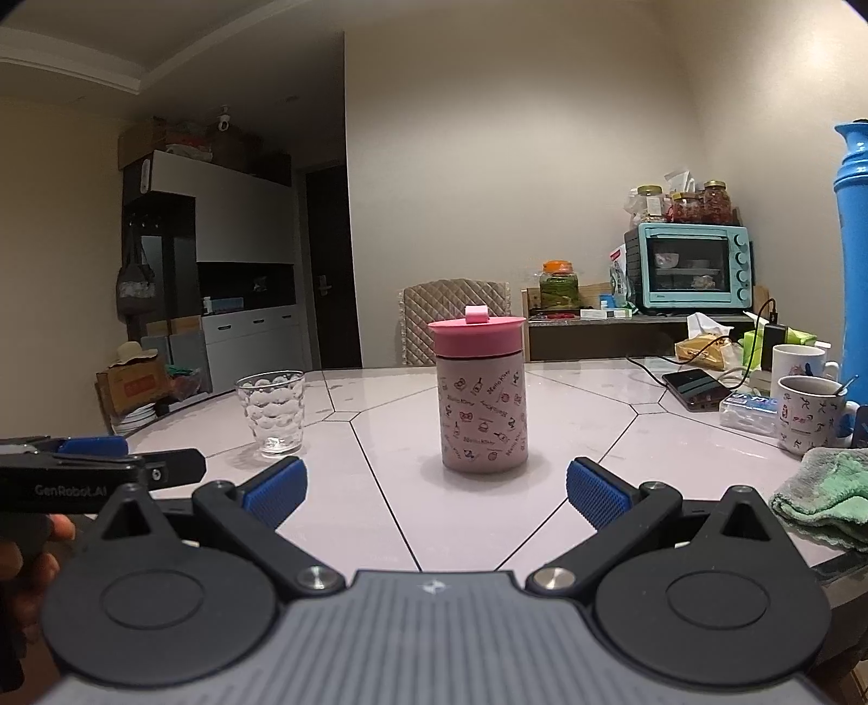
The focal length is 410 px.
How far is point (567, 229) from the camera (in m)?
1.465
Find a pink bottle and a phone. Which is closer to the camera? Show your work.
Pink bottle: pixel (480, 358), depth: about 34.1 cm
Phone: pixel (697, 390), depth: about 48.2 cm
Depths: 34.1 < 48.2
Answer: pink bottle
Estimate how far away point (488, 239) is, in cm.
155.3
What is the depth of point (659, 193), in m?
1.137
